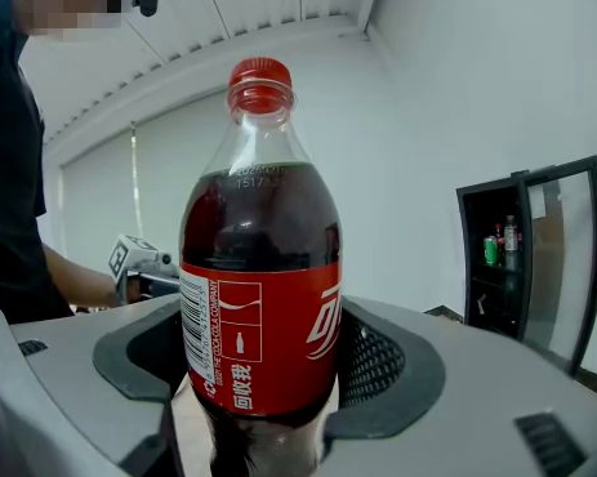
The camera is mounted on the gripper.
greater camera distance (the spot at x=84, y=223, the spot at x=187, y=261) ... spot at x=84, y=223
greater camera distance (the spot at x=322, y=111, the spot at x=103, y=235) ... spot at x=103, y=235
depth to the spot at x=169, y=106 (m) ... 1.4
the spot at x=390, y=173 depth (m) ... 1.4
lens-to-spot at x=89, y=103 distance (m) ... 1.1
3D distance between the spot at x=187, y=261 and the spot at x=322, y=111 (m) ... 1.7
